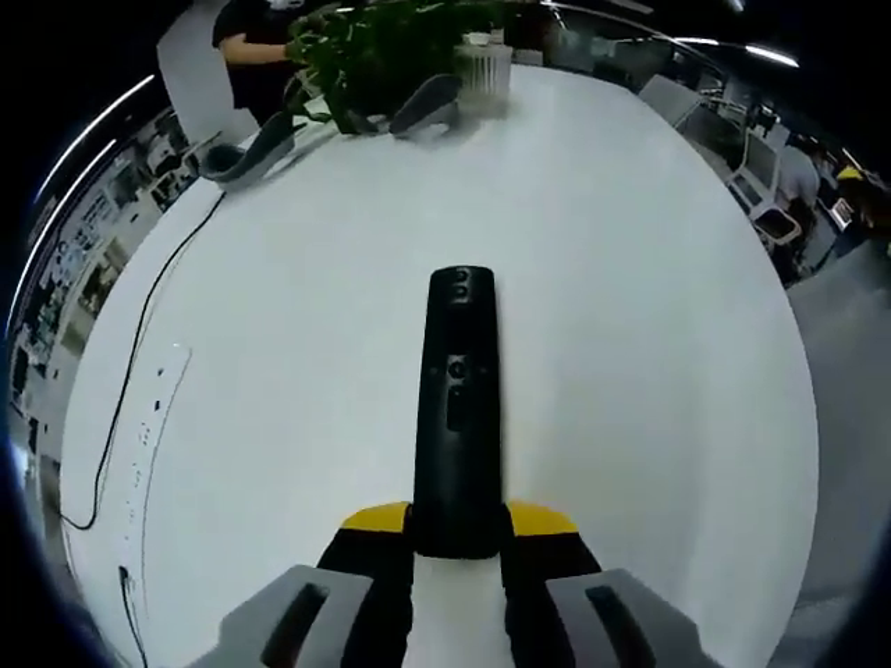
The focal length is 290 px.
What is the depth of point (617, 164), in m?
0.259
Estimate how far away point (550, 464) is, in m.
0.131
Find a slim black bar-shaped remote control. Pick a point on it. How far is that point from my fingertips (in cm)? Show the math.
Where the fingertips would meet: at (454, 471), depth ≈ 12.4 cm
Slim black bar-shaped remote control: at (455, 515), depth ≈ 10.2 cm
Ahead = object depth - fingertip depth = 10.2 - 12.4 = -2.2 cm
Right of the fingertips ≈ 0.1 cm
Down from the fingertips ≈ 1.0 cm
Total distance = sqrt(ahead^2 + right^2 + down^2) = sqrt((-2.2)^2 + 0.1^2 + 1.0^2) = 2.4 cm
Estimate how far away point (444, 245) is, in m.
0.197
